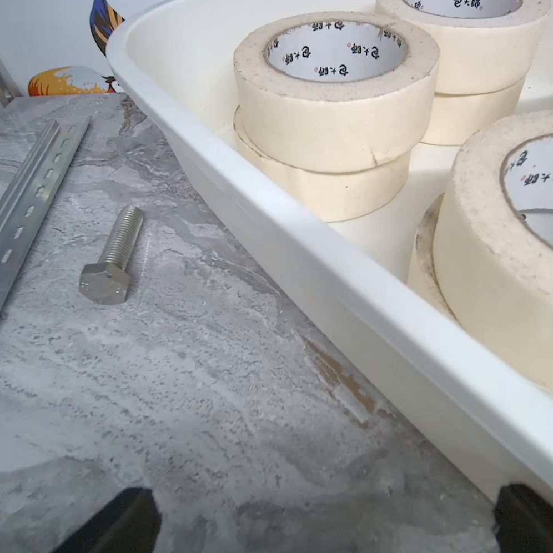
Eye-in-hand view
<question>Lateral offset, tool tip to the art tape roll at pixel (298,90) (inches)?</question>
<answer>Left: 0.5 inches</answer>
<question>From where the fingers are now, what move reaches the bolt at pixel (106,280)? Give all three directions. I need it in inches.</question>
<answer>Left: 4.4 inches / up: 0.4 inches / forward: 4.4 inches</answer>
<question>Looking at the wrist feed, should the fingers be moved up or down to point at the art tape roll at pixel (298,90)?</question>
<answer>Up</answer>
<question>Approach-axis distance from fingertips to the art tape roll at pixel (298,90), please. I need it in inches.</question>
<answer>5.3 inches</answer>
